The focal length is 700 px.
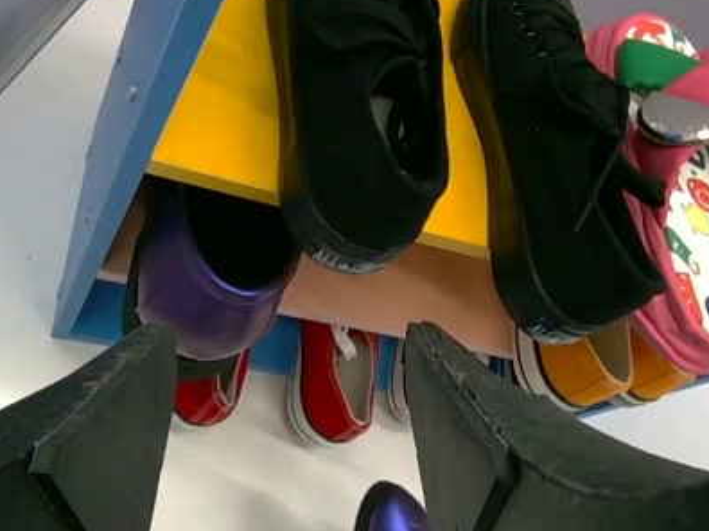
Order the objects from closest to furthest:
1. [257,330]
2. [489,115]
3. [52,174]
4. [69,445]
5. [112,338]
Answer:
1. [69,445]
2. [257,330]
3. [489,115]
4. [112,338]
5. [52,174]

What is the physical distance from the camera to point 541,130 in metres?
0.359

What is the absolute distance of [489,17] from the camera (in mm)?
402

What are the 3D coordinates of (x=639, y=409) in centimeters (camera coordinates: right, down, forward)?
(31.0, 15.7, 78.1)

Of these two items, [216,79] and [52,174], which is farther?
[52,174]

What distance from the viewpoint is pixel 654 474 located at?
0.224 ft

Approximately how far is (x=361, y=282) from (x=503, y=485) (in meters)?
0.423

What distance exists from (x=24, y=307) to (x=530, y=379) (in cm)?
37.9

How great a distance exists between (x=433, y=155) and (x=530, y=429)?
0.221m

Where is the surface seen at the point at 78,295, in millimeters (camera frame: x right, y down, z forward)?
(-179, 19, 445)

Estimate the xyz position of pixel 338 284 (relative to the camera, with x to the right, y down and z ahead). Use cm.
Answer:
(-1.2, 1.3, 48.7)

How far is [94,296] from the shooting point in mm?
533

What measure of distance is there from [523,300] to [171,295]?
17.5 centimetres

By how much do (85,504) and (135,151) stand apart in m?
0.234

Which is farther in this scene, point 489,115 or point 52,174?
point 52,174

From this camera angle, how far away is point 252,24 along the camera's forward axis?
361 mm

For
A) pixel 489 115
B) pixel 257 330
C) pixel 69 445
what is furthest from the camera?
pixel 489 115

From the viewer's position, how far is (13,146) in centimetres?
56.1

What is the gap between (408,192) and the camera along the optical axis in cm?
27.1

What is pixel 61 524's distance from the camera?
0.082 meters

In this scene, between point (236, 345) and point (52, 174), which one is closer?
point (236, 345)

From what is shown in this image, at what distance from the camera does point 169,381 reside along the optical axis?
5.56 inches

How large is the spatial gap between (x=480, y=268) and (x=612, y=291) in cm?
22.8
